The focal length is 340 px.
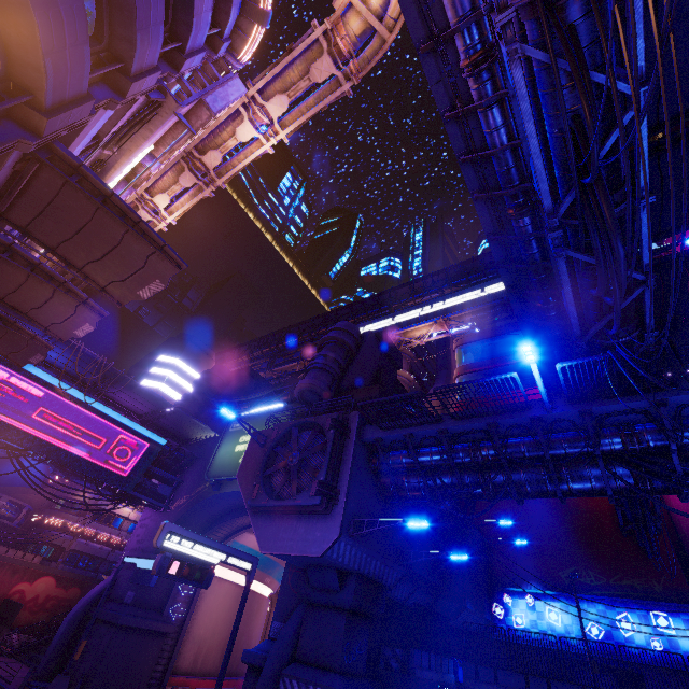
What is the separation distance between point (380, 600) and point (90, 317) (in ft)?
56.1

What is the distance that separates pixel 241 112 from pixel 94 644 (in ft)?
112

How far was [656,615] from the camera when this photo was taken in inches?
813

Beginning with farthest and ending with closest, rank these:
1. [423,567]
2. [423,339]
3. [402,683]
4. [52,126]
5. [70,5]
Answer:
[423,339] → [423,567] → [402,683] → [52,126] → [70,5]

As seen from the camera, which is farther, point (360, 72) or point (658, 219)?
point (360, 72)

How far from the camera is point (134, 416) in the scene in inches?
1042

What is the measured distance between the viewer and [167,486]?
2848cm

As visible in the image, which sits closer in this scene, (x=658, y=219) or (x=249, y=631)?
(x=658, y=219)

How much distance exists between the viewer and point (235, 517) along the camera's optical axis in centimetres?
2727

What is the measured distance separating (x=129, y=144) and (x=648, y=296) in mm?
17638

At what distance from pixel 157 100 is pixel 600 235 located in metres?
13.2

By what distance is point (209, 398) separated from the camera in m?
32.9

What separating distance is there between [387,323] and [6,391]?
4106 centimetres

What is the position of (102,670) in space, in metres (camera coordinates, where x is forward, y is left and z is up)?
(21.39, 15.01, -20.22)

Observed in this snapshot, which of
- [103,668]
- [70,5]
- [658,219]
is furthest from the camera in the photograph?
[103,668]

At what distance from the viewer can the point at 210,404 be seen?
34.7 meters

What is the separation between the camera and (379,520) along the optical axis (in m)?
13.3

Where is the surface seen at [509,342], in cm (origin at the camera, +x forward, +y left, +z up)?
(4006, -1922, 19)

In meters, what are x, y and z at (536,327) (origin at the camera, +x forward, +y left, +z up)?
(16.20, -9.04, 0.78)

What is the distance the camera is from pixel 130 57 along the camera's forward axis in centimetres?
856

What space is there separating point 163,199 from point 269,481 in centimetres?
1828

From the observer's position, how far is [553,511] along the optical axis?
27203 mm
